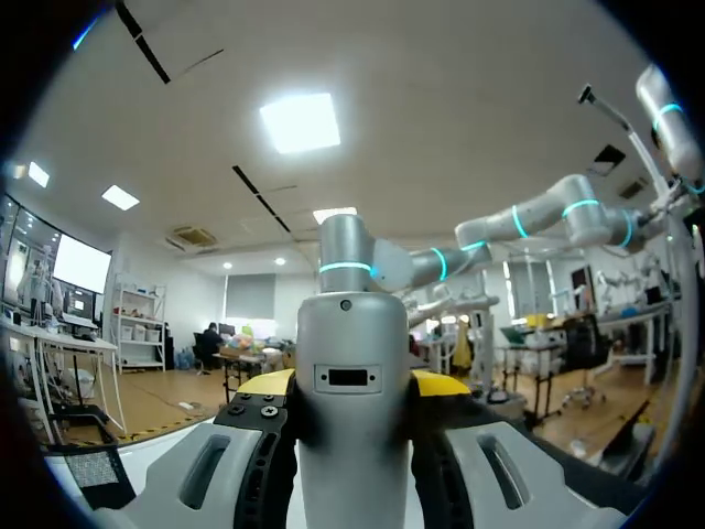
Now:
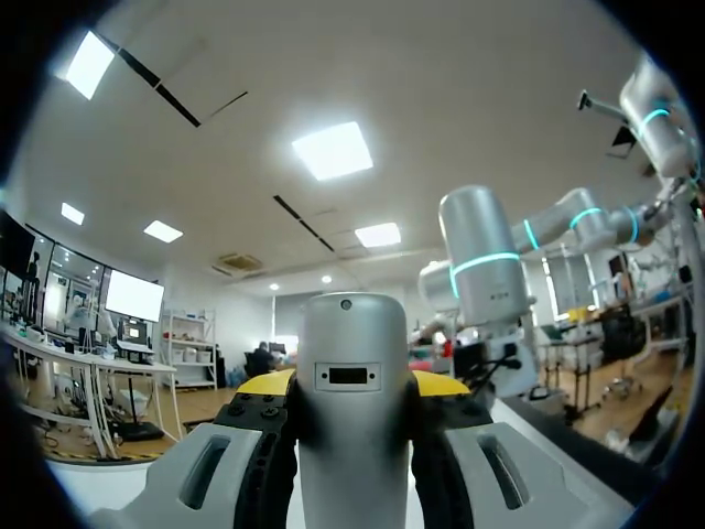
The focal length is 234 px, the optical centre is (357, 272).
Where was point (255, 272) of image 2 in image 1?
[208, 248]
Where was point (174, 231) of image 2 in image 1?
[131, 199]
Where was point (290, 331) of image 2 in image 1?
[240, 312]
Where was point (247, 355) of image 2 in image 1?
[196, 336]
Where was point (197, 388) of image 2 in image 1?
[146, 369]
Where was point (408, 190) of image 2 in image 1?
[374, 174]
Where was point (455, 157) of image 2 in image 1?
[429, 145]
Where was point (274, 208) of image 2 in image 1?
[233, 180]
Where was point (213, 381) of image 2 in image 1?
[161, 362]
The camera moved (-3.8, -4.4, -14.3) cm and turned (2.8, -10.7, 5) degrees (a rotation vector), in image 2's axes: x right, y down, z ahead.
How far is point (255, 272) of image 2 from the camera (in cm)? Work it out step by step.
In image 1: (208, 248)
Lens distortion: too large to triangulate
Depth by eye ≈ 471.2 cm
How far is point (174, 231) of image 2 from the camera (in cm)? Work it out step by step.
In image 1: (131, 199)
Lens distortion: too large to triangulate
Depth by eye ≈ 278.1 cm
